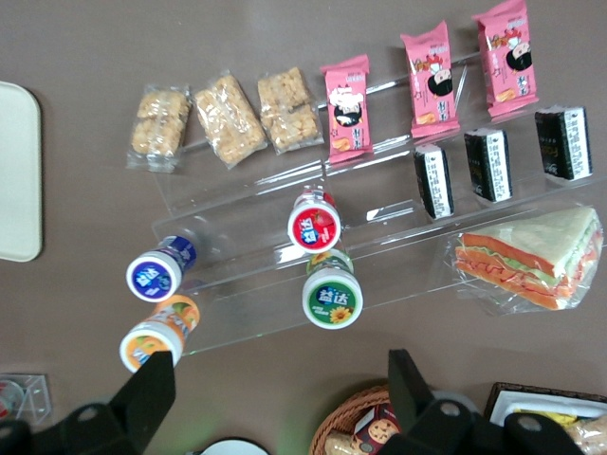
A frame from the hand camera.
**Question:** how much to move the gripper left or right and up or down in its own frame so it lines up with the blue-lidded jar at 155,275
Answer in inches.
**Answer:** 6.2 in to the left / 1.1 in down.

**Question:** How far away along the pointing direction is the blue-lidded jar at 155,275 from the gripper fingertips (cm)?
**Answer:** About 23.8 cm.

